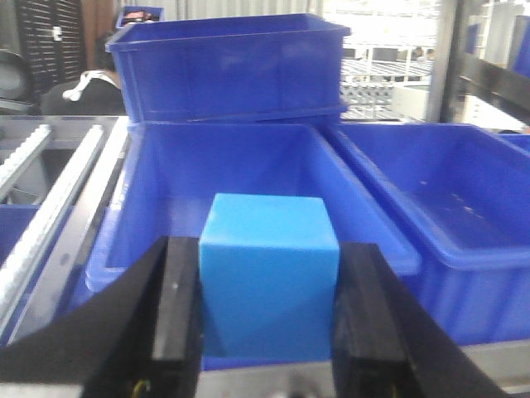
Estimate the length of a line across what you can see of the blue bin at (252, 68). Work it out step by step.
Actual span ≈ 43.2 cm
Edges: (120, 75), (341, 64)
Span in the image = √((341 - 120)² + (75 - 64)²) = 221 px
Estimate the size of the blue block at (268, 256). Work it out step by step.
Actual span ≈ 4.8 cm
Edges: (265, 358), (271, 196)
Span in the image = √((271 - 265)² + (358 - 196)²) = 162 px
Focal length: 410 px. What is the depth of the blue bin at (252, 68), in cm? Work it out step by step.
Distance from the camera = focal length × actual span / span in the image = 410 × 43.2 / 221 = 80.1 cm
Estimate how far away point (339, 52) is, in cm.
81.2
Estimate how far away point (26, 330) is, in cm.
46.9
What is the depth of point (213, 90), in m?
0.810
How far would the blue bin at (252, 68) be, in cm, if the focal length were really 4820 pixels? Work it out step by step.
Distance from the camera = focal length × actual span / span in the image = 4820 × 43.2 / 221 = 942.2 cm
